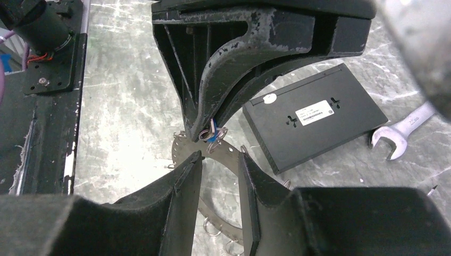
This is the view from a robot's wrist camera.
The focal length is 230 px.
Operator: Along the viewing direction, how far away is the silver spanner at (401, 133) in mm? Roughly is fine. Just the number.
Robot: 299
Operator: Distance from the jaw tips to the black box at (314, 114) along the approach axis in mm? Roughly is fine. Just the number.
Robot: 121
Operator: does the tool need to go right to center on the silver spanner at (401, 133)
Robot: yes
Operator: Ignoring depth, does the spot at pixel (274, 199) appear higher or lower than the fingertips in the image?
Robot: lower
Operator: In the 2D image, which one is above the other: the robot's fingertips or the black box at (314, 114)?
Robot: the black box at (314, 114)
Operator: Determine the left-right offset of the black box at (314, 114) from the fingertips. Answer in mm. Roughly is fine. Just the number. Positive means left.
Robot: -114
